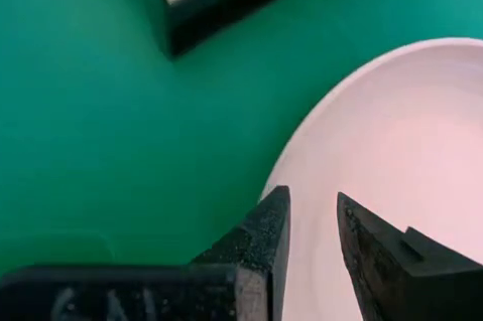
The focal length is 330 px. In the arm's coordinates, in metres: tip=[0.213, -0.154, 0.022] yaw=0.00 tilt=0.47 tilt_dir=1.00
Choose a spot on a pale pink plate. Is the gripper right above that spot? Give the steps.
Pale pink plate: pixel (438, 190)
Where the gripper would land: (295, 190)
Error right in the picture: about 0.067 m
Error up in the picture: about -0.002 m
Picture right, in the arm's axes = (cos(yaw), sin(yaw)) = (cos(0.00), sin(0.00)) = (1.000, 0.000)
Picture up, in the arm's axes = (-sin(yaw), cos(yaw)) = (0.000, 1.000)
Move = error right * picture right + error up * picture up = 0.067 * (1.000, 0.000) + (-0.002) * (0.000, 1.000) = (0.067, -0.002) m
Goal = tip + move = (0.213, -0.154) + (0.067, -0.002) = (0.280, -0.156) m
Length of the move = sqrt(0.067^2 + (-0.002)^2) = 0.067 m
Lined up (within 0.02 m)? 0.067 >= 0.02, so no
